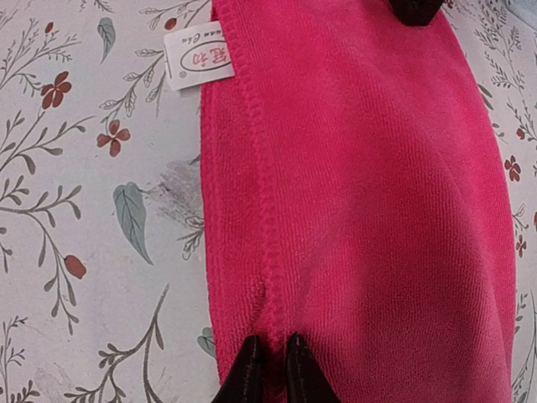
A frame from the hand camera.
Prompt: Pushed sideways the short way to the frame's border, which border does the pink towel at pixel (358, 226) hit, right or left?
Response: right

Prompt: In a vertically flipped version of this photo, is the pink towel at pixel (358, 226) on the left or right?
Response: right

